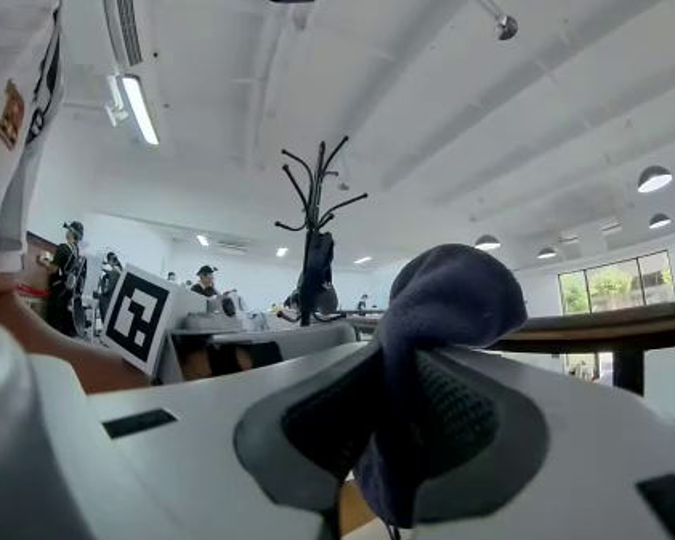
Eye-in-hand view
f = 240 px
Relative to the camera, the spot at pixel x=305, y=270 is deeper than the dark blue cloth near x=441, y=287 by 75 cm.
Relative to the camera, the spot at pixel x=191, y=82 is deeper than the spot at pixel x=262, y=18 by 92 cm.
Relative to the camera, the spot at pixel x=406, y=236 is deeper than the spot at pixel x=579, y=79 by 394 cm.
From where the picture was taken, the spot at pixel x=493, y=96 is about 257 cm away.
